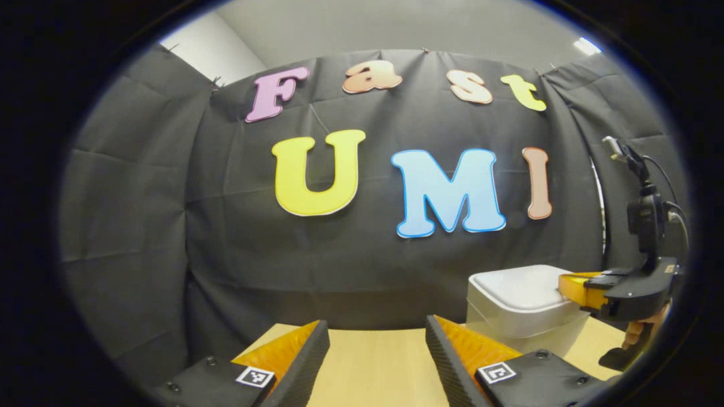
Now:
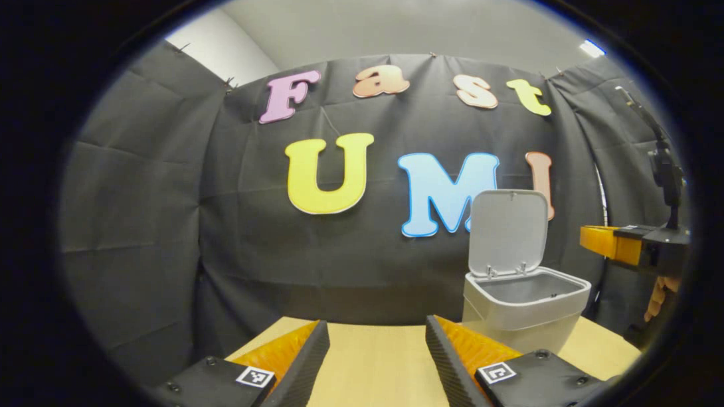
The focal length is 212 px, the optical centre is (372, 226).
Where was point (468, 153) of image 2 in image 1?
[464, 149]
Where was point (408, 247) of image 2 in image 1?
[404, 248]
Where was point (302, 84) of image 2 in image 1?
[290, 81]
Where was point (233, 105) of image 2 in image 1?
[219, 104]
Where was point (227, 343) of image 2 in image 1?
[221, 351]
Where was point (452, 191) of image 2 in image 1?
[448, 189]
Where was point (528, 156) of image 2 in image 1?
[525, 152]
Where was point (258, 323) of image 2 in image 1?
[252, 331]
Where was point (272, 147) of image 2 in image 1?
[259, 147]
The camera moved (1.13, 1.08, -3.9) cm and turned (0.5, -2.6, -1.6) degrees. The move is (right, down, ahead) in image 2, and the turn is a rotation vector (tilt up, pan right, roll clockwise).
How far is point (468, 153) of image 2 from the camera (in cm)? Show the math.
Same point in image 1: (464, 149)
Lens distortion: too large to triangulate
Depth by eye: about 76.0 cm
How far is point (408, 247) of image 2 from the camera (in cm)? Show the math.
Same point in image 1: (404, 248)
Lens distortion: small
With the camera's turn undone = (404, 248) rotated by (-0.5, 2.6, 1.6) degrees = (413, 251)
Shift in x = 413 - 408 = 5 px, too small to triangulate
Depth by eye: about 74.1 cm
